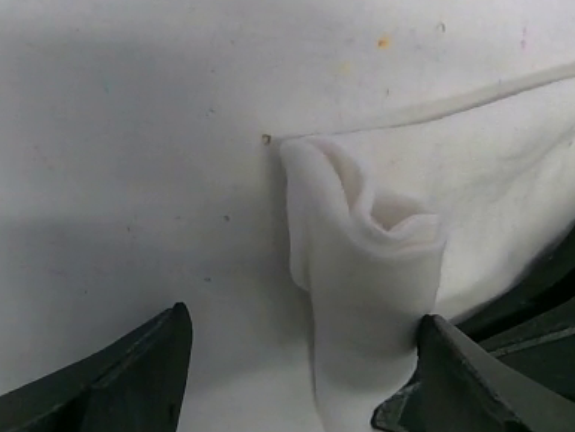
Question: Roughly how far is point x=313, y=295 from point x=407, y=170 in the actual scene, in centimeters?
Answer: About 4.6 centimeters.

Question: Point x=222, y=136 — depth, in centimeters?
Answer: About 14.8 centimeters.

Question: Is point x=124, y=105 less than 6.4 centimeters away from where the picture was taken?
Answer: No.

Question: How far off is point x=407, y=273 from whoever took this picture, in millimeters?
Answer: About 144 millimeters.

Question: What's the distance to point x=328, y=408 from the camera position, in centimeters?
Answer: About 18.5 centimeters.

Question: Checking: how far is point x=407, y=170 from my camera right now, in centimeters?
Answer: About 17.0 centimeters.

